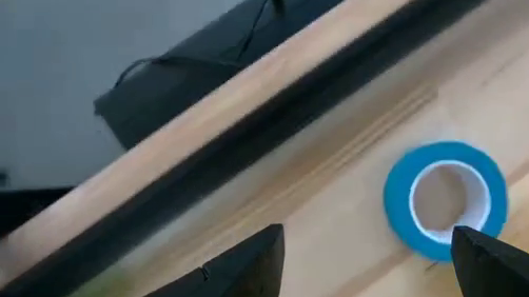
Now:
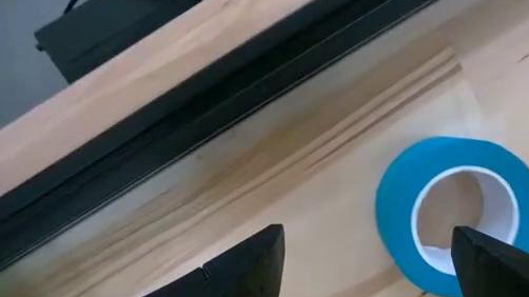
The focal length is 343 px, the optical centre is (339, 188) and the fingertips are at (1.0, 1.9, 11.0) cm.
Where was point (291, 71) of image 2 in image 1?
[309, 110]
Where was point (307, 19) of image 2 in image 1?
[320, 74]
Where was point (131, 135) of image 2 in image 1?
[196, 164]
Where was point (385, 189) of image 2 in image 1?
[390, 186]
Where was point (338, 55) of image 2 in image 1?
[343, 96]
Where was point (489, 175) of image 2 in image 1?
[464, 167]
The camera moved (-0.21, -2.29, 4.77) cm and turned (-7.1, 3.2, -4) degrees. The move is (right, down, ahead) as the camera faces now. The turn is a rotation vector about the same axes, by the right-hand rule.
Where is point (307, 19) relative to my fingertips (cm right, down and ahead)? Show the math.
Match in image 1: (320, 74)
Lens distortion: small
Without the rotation = (320, 74) rotated by (7.1, -3.2, 4) degrees = (309, 22)
Shift in y = 22 − 19 = 3 px, too small to triangulate
Depth ≈ 11.6 cm
Right of the camera = (x − centre x) × depth / focal length = (307 − 339) × 11.6 / 343 = -1.1 cm
Down from the camera = (y − centre y) × depth / focal length = (19 − 188) × 11.6 / 343 = -5.7 cm
Offset = (right, down, depth) − fingertips = (-1.1, -5.7, 11.6) − (1.0, 1.9, 11.0) = (-2.1, -7.6, 0.6) cm
If I closed now, would that point be between the fingertips? no
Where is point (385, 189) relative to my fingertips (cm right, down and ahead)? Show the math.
Match in image 1: (390, 186)
Lens distortion: small
Without the rotation = (390, 186) rotated by (7.1, -3.2, 4) degrees = (372, 146)
Shift in y = 146 − 189 = -43 px
Pixels from centre = 146 − 188 = -42 px
Depth = (focal length × move down − pixels from centre × move ahead) / shift = (343 × (-2.29) − (-42) × 4.77) / (-43) = (-785.47 − (-200.34)) / (-43) = -585.13 / (-43) = 13.6 cm
Right of the camera = (x − centre x) × depth / focal length = (385 − 339) × 13.6 / 343 = 1.8 cm
Down from the camera = (y − centre y) × depth / focal length = (189 − 188) × 13.6 / 343 = 0.0 cm
Offset = (right, down, depth) − fingertips = (1.8, 0.0, 13.6) − (1.0, 1.9, 11.0) = (0.8, -1.9, 2.6) cm
If I closed now, would that point be between the fingertips? no
